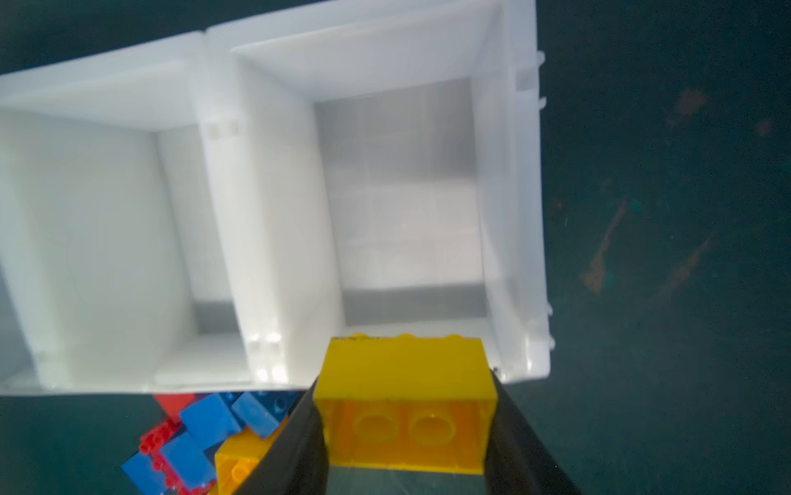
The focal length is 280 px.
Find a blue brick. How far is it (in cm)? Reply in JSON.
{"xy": [210, 421], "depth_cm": 19.6}
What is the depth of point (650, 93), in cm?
16.1
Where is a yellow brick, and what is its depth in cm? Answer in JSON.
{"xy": [405, 396], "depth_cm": 7.0}
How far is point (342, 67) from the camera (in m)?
0.133
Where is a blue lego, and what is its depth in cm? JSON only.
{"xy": [146, 478], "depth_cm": 23.0}
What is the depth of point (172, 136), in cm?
19.4
